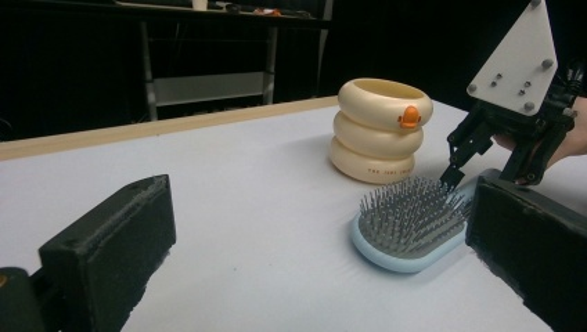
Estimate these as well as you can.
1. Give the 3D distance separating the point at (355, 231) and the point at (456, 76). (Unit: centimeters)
Approximately 141.2 centimeters
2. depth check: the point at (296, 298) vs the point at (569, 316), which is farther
The point at (296, 298)
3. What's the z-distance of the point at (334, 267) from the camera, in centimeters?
Approximately 23.1 centimeters
